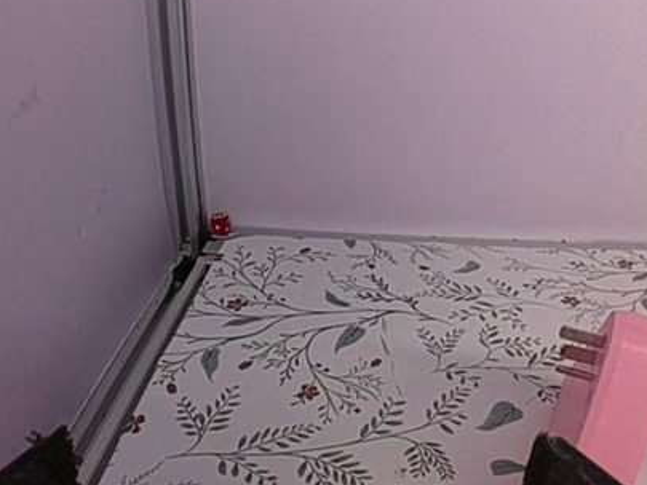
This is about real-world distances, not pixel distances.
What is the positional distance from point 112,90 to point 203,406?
9.57 inches

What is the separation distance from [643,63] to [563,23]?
0.292 ft

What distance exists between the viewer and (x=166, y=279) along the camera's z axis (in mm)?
512

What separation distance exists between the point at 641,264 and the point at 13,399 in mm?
507

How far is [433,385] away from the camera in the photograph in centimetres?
33.0

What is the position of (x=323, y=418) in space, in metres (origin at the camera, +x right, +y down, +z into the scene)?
(0.001, 0.103, 0.308)

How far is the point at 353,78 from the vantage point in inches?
18.20

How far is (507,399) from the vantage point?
0.32m

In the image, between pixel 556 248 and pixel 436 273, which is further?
pixel 556 248

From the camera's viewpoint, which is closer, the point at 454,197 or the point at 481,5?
the point at 481,5

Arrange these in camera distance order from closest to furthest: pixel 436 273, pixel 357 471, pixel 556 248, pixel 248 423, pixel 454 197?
pixel 357 471
pixel 248 423
pixel 436 273
pixel 556 248
pixel 454 197

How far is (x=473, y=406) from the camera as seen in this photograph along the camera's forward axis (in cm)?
31.3

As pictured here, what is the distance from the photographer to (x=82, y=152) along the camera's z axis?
0.35 m

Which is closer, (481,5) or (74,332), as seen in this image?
(74,332)

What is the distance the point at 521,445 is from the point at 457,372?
0.07 meters

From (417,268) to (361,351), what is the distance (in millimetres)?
115

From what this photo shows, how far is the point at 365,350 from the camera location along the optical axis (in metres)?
0.36

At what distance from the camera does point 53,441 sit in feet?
0.29

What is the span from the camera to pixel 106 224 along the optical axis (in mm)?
394

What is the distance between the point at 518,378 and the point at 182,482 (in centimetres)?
21.3

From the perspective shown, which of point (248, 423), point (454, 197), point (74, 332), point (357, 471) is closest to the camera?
point (357, 471)

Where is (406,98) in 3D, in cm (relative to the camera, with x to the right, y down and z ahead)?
(7.4, -12.7, 46.6)

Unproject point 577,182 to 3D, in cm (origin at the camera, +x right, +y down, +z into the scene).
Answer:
(24.5, -5.4, 48.5)
